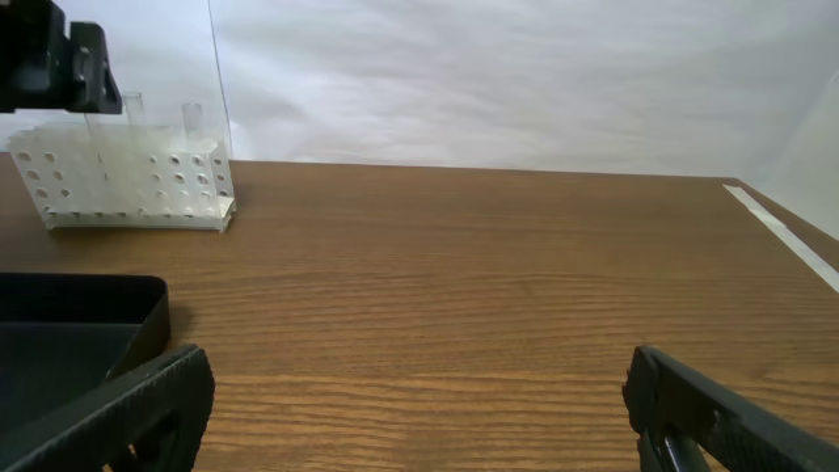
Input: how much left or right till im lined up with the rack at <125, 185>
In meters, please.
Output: 0.314 meters to the left.
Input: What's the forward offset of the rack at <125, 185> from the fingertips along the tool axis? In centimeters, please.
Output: 29.7 centimeters.
